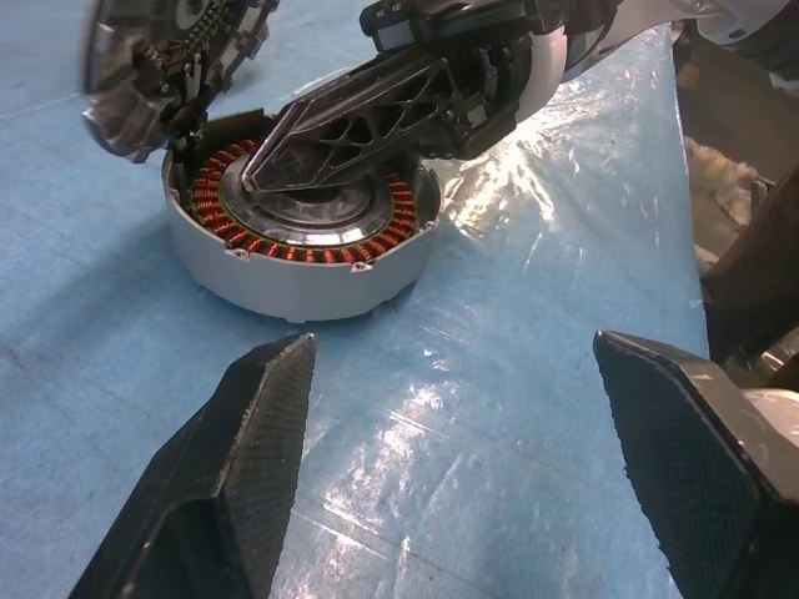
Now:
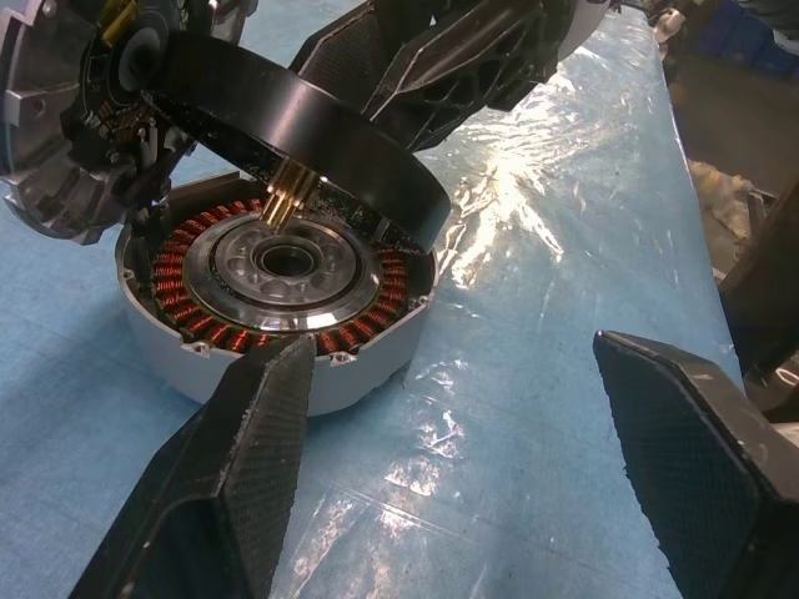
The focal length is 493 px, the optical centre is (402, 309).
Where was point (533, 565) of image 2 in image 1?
[499, 460]
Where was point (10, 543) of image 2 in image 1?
[58, 407]
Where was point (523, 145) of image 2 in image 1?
hidden
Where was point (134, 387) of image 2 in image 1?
[158, 294]
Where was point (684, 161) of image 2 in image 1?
[681, 136]
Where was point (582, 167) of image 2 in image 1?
[579, 134]
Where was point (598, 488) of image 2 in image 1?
[562, 405]
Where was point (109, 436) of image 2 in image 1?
[137, 331]
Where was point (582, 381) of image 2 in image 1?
[558, 319]
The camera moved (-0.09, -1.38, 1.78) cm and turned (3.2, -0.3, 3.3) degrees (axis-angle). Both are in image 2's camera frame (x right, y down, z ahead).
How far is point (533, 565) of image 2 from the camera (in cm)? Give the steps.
Same point in image 1: (499, 460)
Lens distortion: small
Without the rotation = (499, 460) rotated by (-3.2, 0.3, -3.3) degrees = (513, 485)
Shift in y = 485 - 565 = -80 px
Pixels from centre = 485 - 309 = 176 px
Depth = (focal length * move down - pixels from centre * move ahead) / shift = (493 * (-1.38) - 176 * 1.78) / (-80) = (-680.34 - 313.28) / (-80) = -993.62 / (-80) = 12.4 cm
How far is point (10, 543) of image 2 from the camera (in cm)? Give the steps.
Same point in image 1: (58, 407)
Lens distortion: small
Without the rotation = (58, 407) rotated by (-3.2, 0.3, -3.3) degrees = (64, 455)
Shift in y = 455 - 543 = -88 px
Pixels from centre = 455 - 309 = 146 px
Depth = (focal length * move down - pixels from centre * move ahead) / shift = (493 * (-1.38) - 146 * 1.78) / (-88) = (-680.34 - 259.88) / (-88) = -940.22 / (-88) = 10.7 cm
